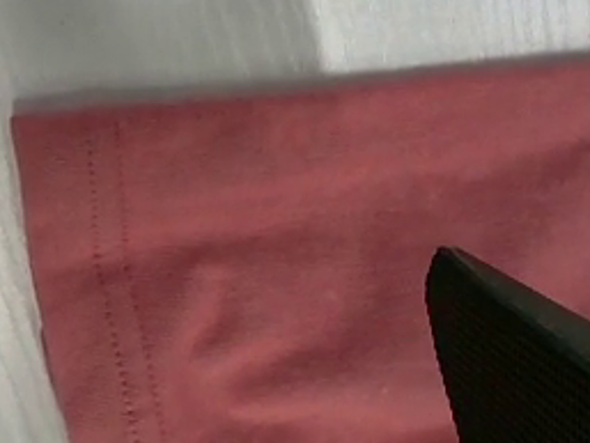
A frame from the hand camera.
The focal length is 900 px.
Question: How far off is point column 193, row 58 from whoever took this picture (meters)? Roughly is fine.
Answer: Roughly 0.17 meters from the viewpoint.

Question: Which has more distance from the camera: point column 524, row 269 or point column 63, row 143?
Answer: Point column 524, row 269 is more distant.

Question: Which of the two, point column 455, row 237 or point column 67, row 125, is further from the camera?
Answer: Point column 455, row 237, by depth.

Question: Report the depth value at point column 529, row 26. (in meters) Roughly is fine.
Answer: Approximately 0.18 meters.

